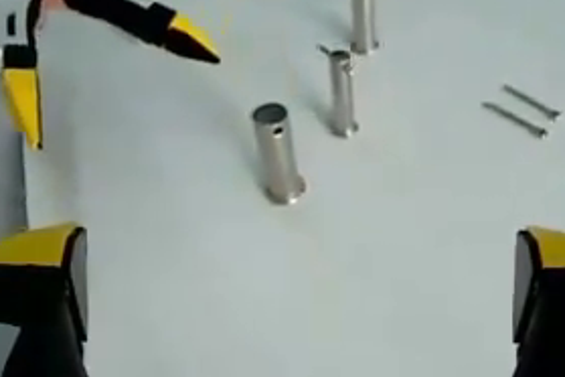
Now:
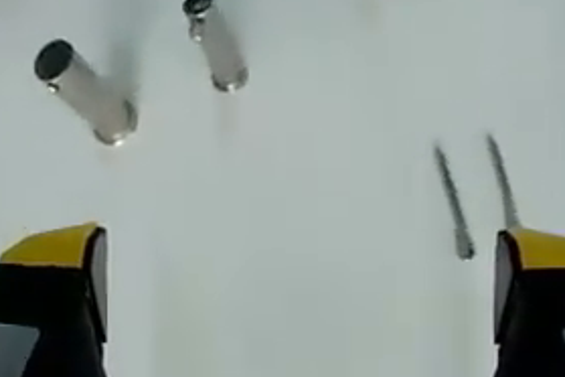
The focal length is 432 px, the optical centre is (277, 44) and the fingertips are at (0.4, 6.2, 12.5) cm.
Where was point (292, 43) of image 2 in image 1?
[367, 99]
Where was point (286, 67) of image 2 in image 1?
[375, 112]
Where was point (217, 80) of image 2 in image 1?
[338, 130]
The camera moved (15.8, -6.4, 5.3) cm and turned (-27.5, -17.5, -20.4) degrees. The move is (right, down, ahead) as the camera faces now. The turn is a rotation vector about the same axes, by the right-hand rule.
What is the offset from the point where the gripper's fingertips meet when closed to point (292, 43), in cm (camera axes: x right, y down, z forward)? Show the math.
Match in image 1: (367, 99)
Lens distortion: small
Without the rotation = (367, 99) rotated by (27.5, 17.5, 20.4) degrees = (536, -58)
Disparity in x = 536 - 292 = 244 px
Pixels from centre = 536 - 277 = 259 px
Depth = (focal length * move right - pixels from centre * move ahead) / disparity = (432 * 15.8 - 259 * 5.3) / 244 = (6825.6 - 1372.7) / 244 = 5452.9 / 244 = 22.3 cm
Right of the camera = (x - centre x) * depth / focal length = (292 - 277) * 22.3 / 432 = 0.8 cm
Down from the camera = (y - centre y) * depth / focal length = (43 - 44) * 22.3 / 432 = -0.1 cm
From the fingertips = (right, down, depth) - fingertips = (0.8, -0.1, 22.3) - (0.4, 6.2, 12.5) = (0.4, -6.3, 9.8) cm
Would closing now pinch that exact spot? no
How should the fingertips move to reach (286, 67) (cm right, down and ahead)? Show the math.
Match in image 1: (375, 112)
Lens distortion: small
Without the rotation = (375, 112) rotated by (27.5, 17.5, 20.4) degrees = (537, -40)
Disparity in x = 537 - 286 = 251 px
Pixels from centre = 537 - 277 = 260 px
Depth = (focal length * move right - pixels from centre * move ahead) / disparity = (432 * 15.8 - 260 * 5.3) / 251 = (6825.6 - 1378) / 251 = 5447.6 / 251 = 21.7 cm
Right of the camera = (x - centre x) * depth / focal length = (286 - 277) * 21.7 / 432 = 0.5 cm
Down from the camera = (y - centre y) * depth / focal length = (67 - 44) * 21.7 / 432 = 1.2 cm
From the fingertips = (right, down, depth) - fingertips = (0.5, 1.2, 21.7) - (0.4, 6.2, 12.5) = (0.1, -5.0, 9.2) cm
Would closing now pinch that exact spot? no
